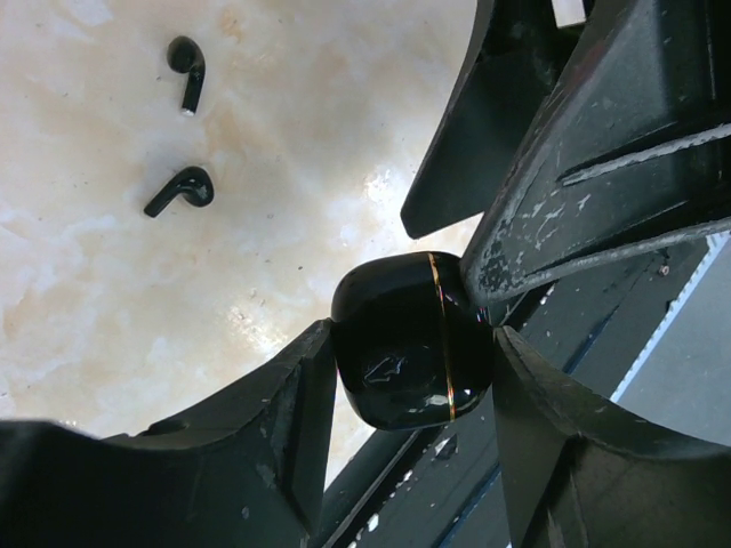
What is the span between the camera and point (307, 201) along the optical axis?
0.854 ft

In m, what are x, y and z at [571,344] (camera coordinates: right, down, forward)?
(0.153, 0.052, 0.354)

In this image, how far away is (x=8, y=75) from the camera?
205mm

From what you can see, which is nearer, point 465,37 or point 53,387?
point 53,387

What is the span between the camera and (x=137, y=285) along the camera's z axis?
0.23m

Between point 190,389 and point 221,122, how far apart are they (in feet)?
0.43

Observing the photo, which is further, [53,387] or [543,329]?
[543,329]

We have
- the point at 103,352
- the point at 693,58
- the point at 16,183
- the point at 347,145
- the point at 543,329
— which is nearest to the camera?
the point at 693,58

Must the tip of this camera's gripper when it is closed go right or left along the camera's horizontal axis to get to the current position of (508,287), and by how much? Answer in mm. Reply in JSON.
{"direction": "right", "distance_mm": 22}

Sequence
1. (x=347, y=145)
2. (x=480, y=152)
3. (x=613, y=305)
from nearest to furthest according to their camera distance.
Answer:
1. (x=480, y=152)
2. (x=347, y=145)
3. (x=613, y=305)

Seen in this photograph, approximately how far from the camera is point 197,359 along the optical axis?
25.1cm

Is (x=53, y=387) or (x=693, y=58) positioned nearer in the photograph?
(x=693, y=58)

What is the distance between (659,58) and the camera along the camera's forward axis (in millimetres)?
106

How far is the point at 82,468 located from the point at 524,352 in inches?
3.92

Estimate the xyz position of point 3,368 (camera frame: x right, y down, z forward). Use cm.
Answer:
(-15.0, 3.9, 22.0)

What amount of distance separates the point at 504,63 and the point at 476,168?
0.121 ft

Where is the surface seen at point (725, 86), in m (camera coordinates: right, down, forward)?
(0.085, -0.044, 0.108)

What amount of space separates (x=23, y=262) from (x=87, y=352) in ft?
0.15

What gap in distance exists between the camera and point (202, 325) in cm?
24.9

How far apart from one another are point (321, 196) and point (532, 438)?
0.21 m

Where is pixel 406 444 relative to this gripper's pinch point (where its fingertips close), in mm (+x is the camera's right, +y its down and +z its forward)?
(12, 91, 169)

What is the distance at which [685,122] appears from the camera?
112mm

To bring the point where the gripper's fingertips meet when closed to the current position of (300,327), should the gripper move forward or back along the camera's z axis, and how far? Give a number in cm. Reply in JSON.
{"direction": "forward", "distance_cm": 12.1}

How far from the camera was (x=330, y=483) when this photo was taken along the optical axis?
2.67 inches

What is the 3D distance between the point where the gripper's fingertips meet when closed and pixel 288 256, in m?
0.13

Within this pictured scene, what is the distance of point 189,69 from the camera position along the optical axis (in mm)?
221

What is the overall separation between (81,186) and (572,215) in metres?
0.20
